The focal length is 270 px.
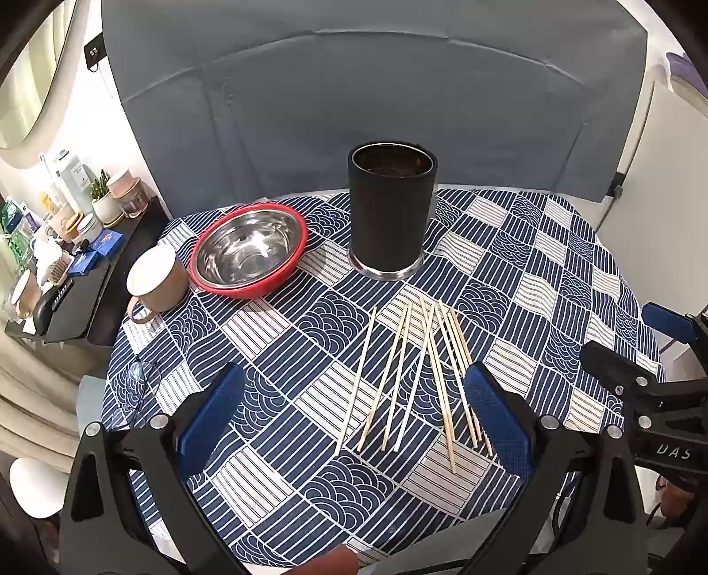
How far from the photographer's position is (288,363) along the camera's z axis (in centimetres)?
31.5

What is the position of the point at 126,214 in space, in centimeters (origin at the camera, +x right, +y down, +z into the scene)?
(-47.9, -15.6, 41.6)

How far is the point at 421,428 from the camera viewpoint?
0.864 ft

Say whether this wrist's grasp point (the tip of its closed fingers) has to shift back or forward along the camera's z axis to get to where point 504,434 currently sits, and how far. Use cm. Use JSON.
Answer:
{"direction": "back", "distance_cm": 5.9}

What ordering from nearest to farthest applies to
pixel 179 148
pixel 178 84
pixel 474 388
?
pixel 474 388, pixel 178 84, pixel 179 148

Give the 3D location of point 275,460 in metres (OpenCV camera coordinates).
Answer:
(-0.083, 0.187, 0.245)

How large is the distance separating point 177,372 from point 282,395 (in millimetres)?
158

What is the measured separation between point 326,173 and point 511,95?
0.401 metres

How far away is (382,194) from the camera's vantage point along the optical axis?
287mm

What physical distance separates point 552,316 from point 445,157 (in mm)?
353

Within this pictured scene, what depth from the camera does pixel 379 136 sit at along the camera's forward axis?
0.433 meters

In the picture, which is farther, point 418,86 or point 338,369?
point 418,86

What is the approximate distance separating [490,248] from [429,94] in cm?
28.9

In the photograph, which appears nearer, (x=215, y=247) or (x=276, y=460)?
(x=276, y=460)

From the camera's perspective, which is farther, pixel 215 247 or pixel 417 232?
pixel 215 247

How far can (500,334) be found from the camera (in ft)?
1.073

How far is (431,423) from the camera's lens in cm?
26.5

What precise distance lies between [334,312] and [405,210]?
0.519ft

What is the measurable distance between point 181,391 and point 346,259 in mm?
309

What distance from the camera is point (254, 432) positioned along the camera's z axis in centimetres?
26.3

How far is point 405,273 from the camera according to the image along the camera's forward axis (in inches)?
15.23

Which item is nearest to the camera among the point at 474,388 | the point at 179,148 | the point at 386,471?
the point at 474,388

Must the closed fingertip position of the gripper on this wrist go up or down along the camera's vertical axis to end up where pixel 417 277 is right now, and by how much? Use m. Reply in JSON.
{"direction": "up", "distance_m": 0.050}

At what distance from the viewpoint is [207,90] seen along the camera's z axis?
31.8cm

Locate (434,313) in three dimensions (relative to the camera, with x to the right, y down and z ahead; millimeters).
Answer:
(110, 34, 352)

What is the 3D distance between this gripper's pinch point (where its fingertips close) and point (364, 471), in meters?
0.191

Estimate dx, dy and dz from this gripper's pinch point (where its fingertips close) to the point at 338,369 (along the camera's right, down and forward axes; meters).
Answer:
(-0.016, 0.061, 0.180)
